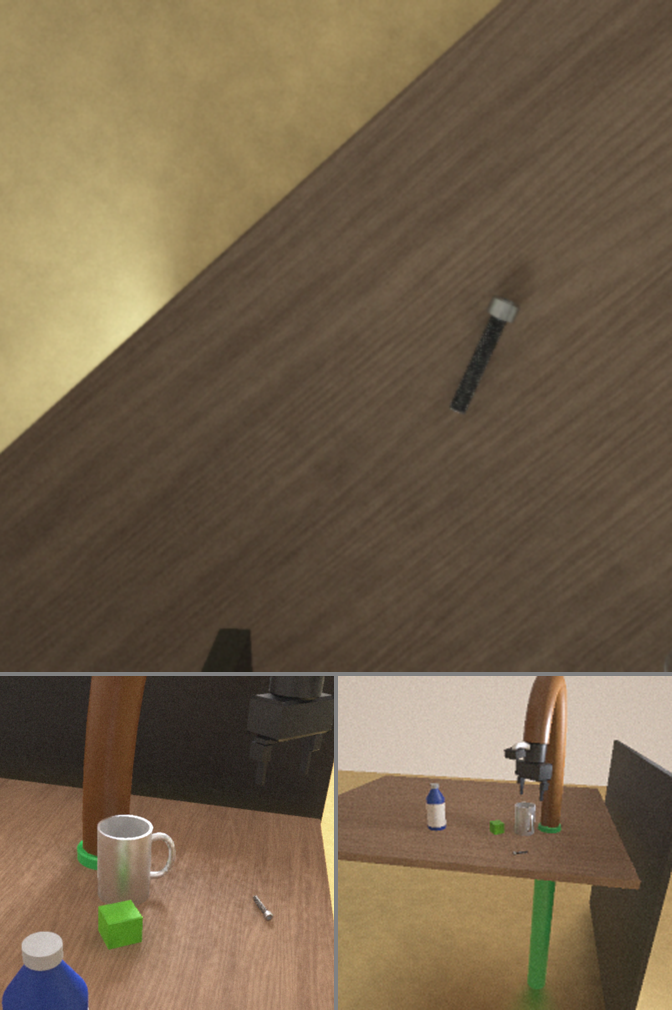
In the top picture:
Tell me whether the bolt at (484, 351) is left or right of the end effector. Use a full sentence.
To grasp the bolt at (484, 351), the jaws have to slide right.
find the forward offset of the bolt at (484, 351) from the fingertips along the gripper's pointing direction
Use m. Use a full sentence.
Along the gripper's pointing direction, the bolt at (484, 351) lies ahead of the fingertips by 0.181 m.
